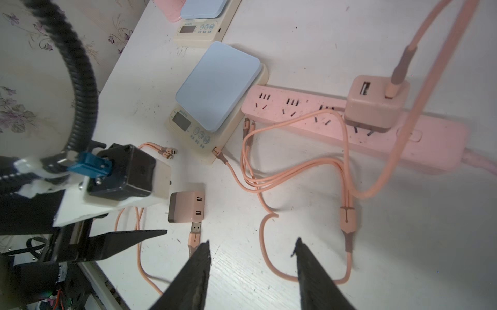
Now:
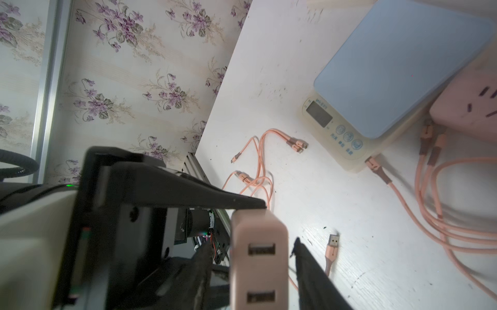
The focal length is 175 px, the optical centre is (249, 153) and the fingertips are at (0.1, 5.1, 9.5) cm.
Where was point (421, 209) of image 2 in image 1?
[243, 175]
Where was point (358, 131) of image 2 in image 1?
[204, 127]
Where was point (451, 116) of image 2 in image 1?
[250, 111]
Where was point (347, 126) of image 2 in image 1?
[200, 127]
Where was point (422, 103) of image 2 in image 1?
[237, 106]
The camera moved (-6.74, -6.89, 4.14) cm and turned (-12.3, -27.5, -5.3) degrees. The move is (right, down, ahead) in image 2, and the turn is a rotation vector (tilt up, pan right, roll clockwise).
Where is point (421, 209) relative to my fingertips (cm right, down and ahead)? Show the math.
Match in image 1: (243, 175)
Lens distortion: small
Without the rotation = (243, 175) rotated by (12.3, 27.5, 5.3) degrees = (332, 140)
Parallax in x = 332 - 421 = -89 px
Pixels from centre = 332 - 249 = 83 px
Depth = (focal length · move right - pixels from centre · move ahead) / parallax = (175 · (-6.74) - 83 · 4.14) / (-89) = (-1179.5 - 343.62) / (-89) = -1523.12 / (-89) = 17.1 cm
Right of the camera ≈ 16.8 cm
Down from the camera ≈ 5.1 cm
Offset = (right, down, depth) - fingertips = (16.8, 5.1, 17.1) - (0.1, 5.1, 9.5) = (16.7, 0.0, 7.6) cm
If I closed now, would that point be between the fingertips? no
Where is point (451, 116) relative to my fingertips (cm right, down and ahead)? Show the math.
Match in image 1: (250, 111)
Lens distortion: small
Without the rotation = (250, 111) rotated by (12.3, 27.5, 5.3) degrees = (353, 63)
Parallax in x = 353 - 451 = -98 px
Pixels from centre = 353 - 249 = 104 px
Depth = (focal length · move right - pixels from centre · move ahead) / parallax = (175 · (-6.74) - 104 · 4.14) / (-98) = (-1179.5 - 430.56) / (-98) = -1610.06 / (-98) = 16.4 cm
Right of the camera ≈ 19.0 cm
Down from the camera ≈ -3.3 cm
Offset = (right, down, depth) - fingertips = (19.0, -3.3, 16.4) - (0.1, 5.1, 9.5) = (18.9, -8.4, 6.9) cm
If I closed now, would that point be between the fingertips? no
